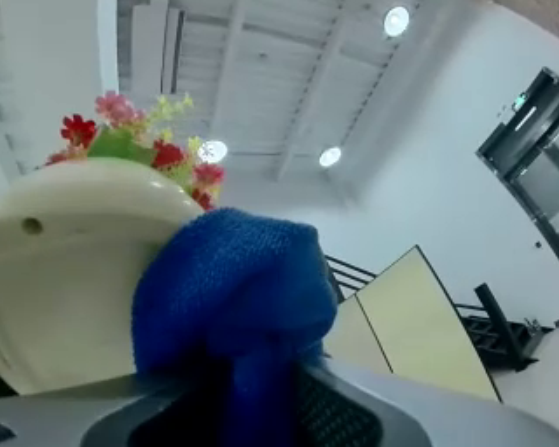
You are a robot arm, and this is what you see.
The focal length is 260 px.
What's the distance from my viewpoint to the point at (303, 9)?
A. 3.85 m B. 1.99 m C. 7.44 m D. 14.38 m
A
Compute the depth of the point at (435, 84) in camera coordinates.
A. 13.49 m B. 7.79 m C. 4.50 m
C
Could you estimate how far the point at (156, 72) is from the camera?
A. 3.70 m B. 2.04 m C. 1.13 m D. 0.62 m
A
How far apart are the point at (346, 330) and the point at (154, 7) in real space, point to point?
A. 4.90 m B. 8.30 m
A
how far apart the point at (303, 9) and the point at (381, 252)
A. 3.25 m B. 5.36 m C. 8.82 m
B
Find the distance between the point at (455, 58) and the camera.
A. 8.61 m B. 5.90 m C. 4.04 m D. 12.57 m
C
